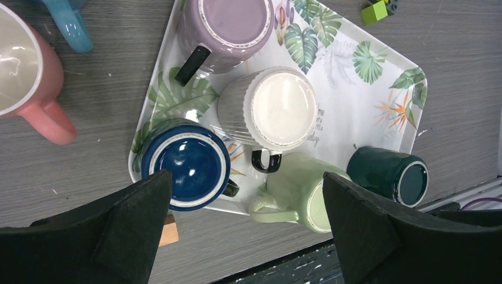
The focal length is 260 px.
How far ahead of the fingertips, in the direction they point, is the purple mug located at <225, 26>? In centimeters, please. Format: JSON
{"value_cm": 14.8}
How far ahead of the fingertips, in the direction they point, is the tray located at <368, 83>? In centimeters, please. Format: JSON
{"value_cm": 26.3}
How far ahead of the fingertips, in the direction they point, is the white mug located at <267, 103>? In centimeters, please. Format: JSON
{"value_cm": 10.2}
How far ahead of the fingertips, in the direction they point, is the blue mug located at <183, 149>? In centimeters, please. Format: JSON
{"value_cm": 6.2}
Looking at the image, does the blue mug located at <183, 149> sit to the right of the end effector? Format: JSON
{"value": false}
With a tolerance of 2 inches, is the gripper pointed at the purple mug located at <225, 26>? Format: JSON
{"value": true}
